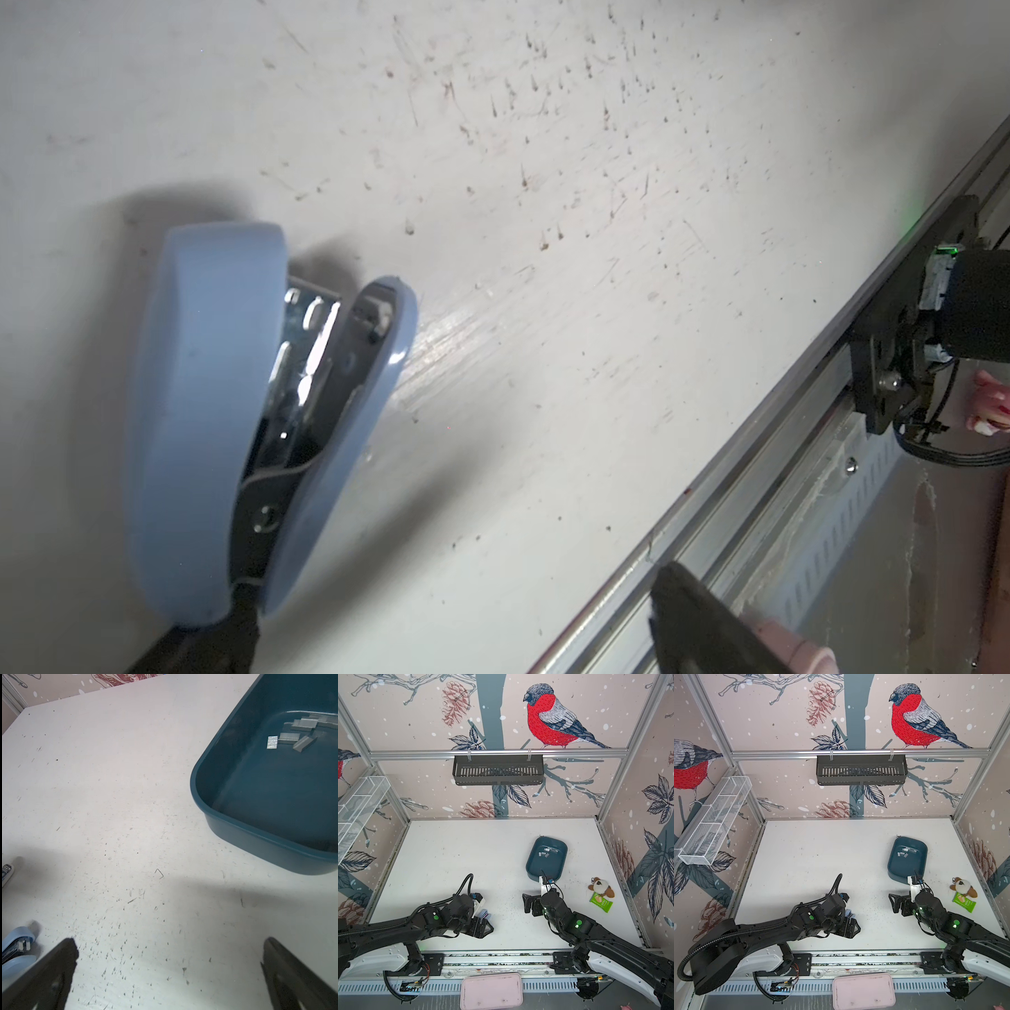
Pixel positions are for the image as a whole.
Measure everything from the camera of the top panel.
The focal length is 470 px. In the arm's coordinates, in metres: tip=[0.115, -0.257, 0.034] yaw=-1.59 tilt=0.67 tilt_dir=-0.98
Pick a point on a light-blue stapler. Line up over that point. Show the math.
Light-blue stapler: pixel (222, 416)
Spot straight below the gripper: (392, 529)
Error right in the picture ≈ -0.039 m
Error up in the picture ≈ 0.039 m
Picture right, in the arm's axes = (cos(yaw), sin(yaw)) = (cos(-1.59), sin(-1.59)) = (-0.019, -1.000)
Picture up, in the arm's axes = (-sin(yaw), cos(yaw)) = (1.000, -0.019)
Move = error right × picture right + error up × picture up = -0.039 × (-0.019, -1.000) + 0.039 × (1.000, -0.019) = (0.040, 0.038) m
Goal = tip + move = (0.115, -0.257) + (0.040, 0.038) = (0.155, -0.219) m
Distance to move = √(0.040² + 0.038²) = 0.055 m
Already lined up (within 0.02 m)? 0.055 ≥ 0.02, so no
